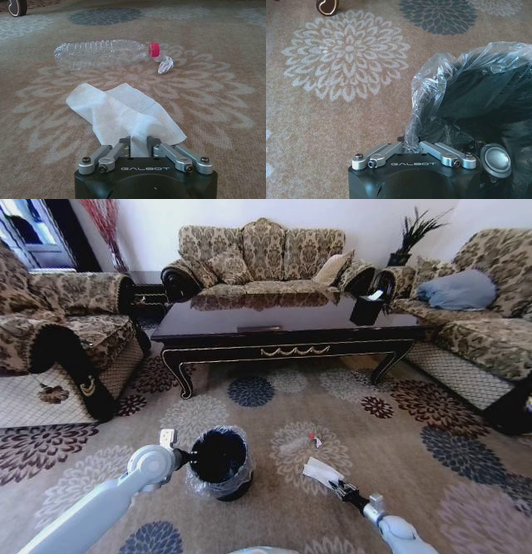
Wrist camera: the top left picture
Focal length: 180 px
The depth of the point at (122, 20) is 76.5 centimeters.
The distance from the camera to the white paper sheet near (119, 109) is 27.1 centimeters.
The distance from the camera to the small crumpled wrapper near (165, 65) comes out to 38.5 centimeters.
